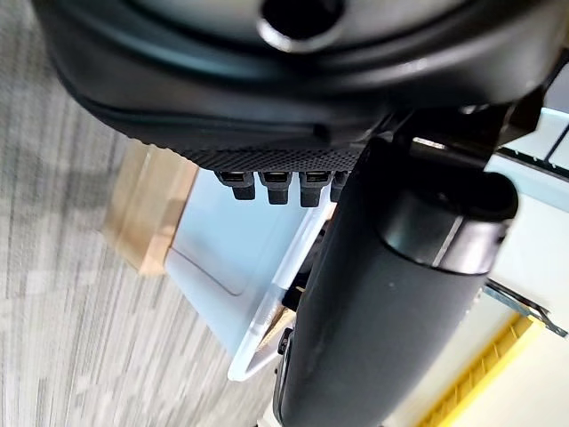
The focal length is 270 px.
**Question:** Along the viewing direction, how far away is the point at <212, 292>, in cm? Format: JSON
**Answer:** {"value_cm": 48.2}

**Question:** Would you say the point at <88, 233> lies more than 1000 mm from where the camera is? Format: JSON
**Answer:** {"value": false}

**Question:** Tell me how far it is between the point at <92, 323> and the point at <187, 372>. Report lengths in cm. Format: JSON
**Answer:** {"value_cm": 72.4}

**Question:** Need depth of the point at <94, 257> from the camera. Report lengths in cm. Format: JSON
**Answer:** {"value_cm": 66.8}

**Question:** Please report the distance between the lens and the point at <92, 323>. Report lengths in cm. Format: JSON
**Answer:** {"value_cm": 76.7}

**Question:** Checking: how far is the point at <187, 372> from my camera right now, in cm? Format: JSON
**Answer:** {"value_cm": 133.3}

